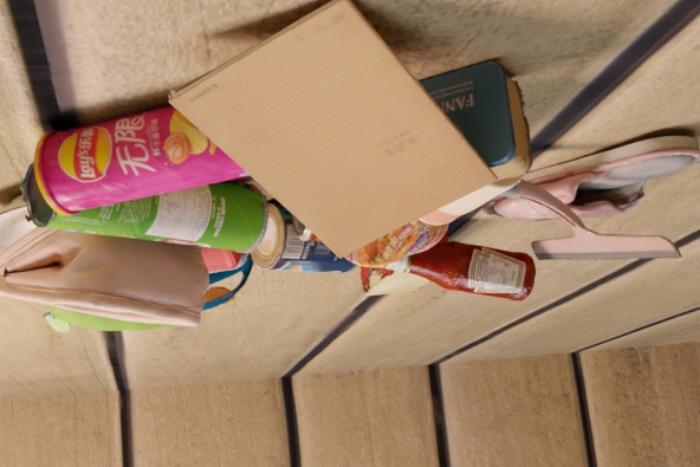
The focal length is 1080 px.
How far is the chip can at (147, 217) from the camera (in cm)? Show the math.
Opposite edges: (23, 190), (266, 220)
Real size across the line of sight ≈ 23.1 cm
Size in pixels = √((266 - 23)² + (220 - 190)²) = 245 px
Distance from the camera = focal length × real size / size in pixels = 1080 × 23.1 / 245 = 101.8 cm
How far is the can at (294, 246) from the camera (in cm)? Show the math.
Opposite edges: (266, 202), (352, 269)
Real size across the line of sight ≈ 12.2 cm
Size in pixels = √((352 - 266)² + (269 - 202)²) = 109 px
Distance from the camera = focal length × real size / size in pixels = 1080 × 12.2 / 109 = 120.9 cm
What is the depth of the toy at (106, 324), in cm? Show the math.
Opposite edges: (44, 320), (235, 293)
Real size across the line of sight ≈ 25.0 cm
Size in pixels = √((235 - 44)² + (320 - 293)²) = 193 px
Distance from the camera = focal length × real size / size in pixels = 1080 × 25.0 / 193 = 139.9 cm
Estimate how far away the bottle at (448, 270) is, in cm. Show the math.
Opposite edges: (363, 269), (535, 279)
Real size across the line of sight ≈ 19.4 cm
Size in pixels = √((535 - 363)² + (279 - 269)²) = 172 px
Distance from the camera = focal length × real size / size in pixels = 1080 × 19.4 / 172 = 121.8 cm
